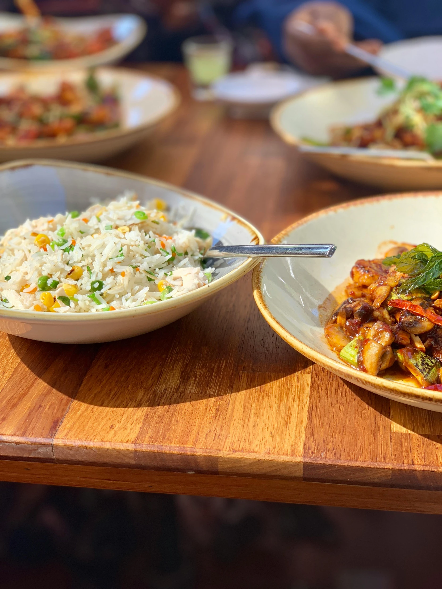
Which is more close to camera, the drinking glass or the utensil in background at <369, 152>? Use a full sentence. Answer: Looking at the drinking glass and the utensil in background at <369, 152>, the camera sits closer to the utensil in background.
How much distance separates the camera from the metal spoon at <273, 251> (centimetres)? Use a full sentence. Answer: In this image, the depth of the metal spoon at <273, 251> is roughly 66.3 centimeters.
Work out which of point <196, 127> and point <368, 438> is closer to the camera. Use a full sentence. Answer: Comparing how far point <196, 127> and point <368, 438> are from the camera, the nearer is point <368, 438>.
I'd like the distance from the camera to point <342, 187>. In centimetres, please. Use a full sentence. Answer: Point <342, 187> lies at roughly 96.3 centimeters from the camera.
What's the z-distance of point <298, 180> from the camera (centimetres)? Use a full sentence. Answer: In camera coordinates, point <298, 180> has a depth of 99.1 centimeters.
